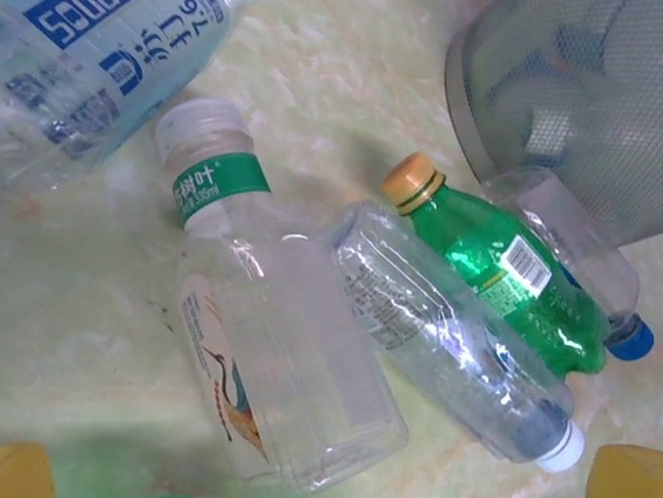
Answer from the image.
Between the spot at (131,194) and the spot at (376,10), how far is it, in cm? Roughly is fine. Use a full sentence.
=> The spot at (376,10) and the spot at (131,194) are 24 cm apart.
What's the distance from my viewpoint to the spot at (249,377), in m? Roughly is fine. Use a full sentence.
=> In this image, the depth of the spot at (249,377) is roughly 0.18 m.
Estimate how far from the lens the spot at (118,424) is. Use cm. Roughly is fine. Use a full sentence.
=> The z-distance from the camera to the spot at (118,424) is 20 cm.
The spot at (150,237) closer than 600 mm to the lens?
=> Yes.
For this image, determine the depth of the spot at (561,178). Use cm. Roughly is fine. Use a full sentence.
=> Measured from the camera, the spot at (561,178) is 35 cm away.
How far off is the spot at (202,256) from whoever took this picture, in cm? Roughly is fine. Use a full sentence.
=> In this image, the depth of the spot at (202,256) is roughly 20 cm.
